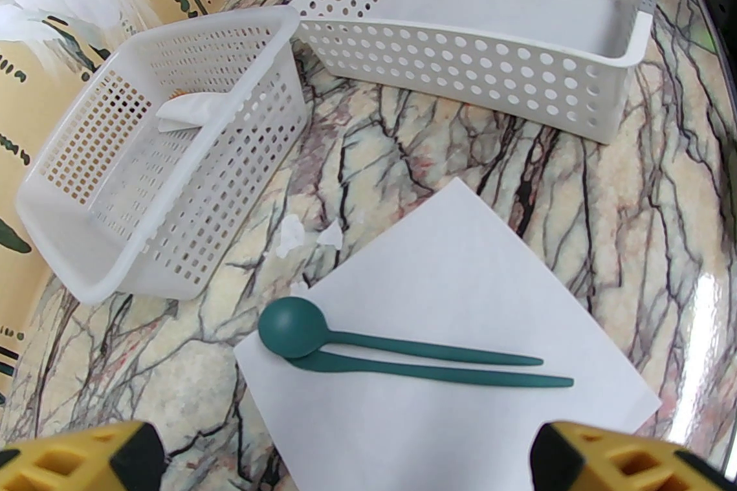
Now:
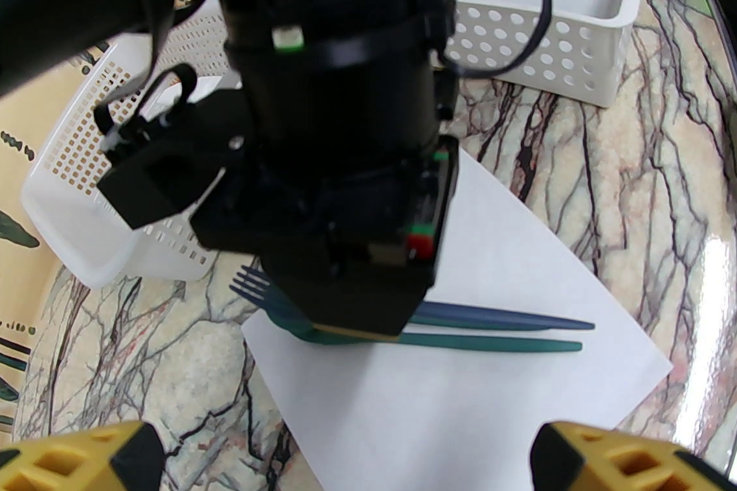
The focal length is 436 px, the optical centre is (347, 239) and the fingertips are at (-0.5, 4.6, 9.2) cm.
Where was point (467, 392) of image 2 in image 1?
[458, 423]
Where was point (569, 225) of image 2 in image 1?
[565, 262]
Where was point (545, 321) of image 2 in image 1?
[537, 357]
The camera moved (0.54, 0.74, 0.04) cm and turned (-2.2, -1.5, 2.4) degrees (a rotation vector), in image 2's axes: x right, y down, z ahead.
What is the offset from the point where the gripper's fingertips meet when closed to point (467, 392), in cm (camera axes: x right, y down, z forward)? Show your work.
Same point in image 1: (458, 423)
Lens distortion: small
Without the rotation = (458, 423) rotated by (2.2, 1.5, -2.4) degrees = (476, 400)
Parallax in x = 476 - 467 = 9 px, too small to triangulate
Depth by eye: about 21.5 cm
Right of the camera: about 6.4 cm
Down from the camera: about 8.2 cm
Offset = (right, down, depth) - fingertips = (6.4, 8.2, 21.5) - (-0.5, 4.6, 9.2) = (6.9, 3.6, 12.3) cm
Between the fingers? no
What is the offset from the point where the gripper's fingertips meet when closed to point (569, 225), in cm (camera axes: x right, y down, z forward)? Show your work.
Same point in image 1: (565, 262)
Lens distortion: too large to triangulate
Depth by eye: about 22.7 cm
Right of the camera: about 12.9 cm
Down from the camera: about -0.8 cm
Offset = (right, down, depth) - fingertips = (12.9, -0.8, 22.7) - (-0.5, 4.6, 9.2) = (13.4, -5.4, 13.5) cm
Between the fingers? no
